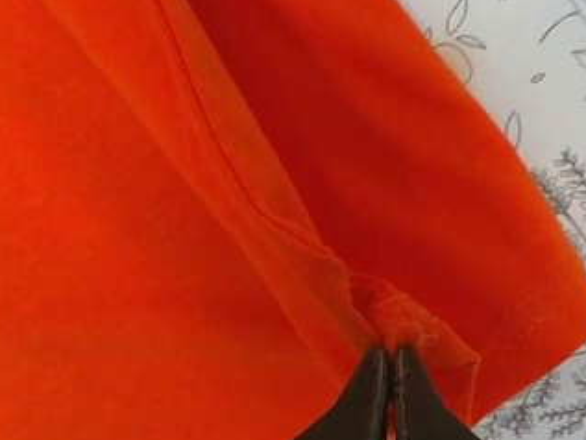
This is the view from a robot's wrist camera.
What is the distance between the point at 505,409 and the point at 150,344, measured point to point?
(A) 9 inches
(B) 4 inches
(B)
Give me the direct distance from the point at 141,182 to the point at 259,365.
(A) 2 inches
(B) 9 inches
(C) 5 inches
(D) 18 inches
(A)
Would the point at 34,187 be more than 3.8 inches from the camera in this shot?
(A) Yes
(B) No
(A)
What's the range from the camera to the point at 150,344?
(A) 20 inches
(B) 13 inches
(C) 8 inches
(C)
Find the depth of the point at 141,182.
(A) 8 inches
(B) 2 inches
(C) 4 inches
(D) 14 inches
(A)
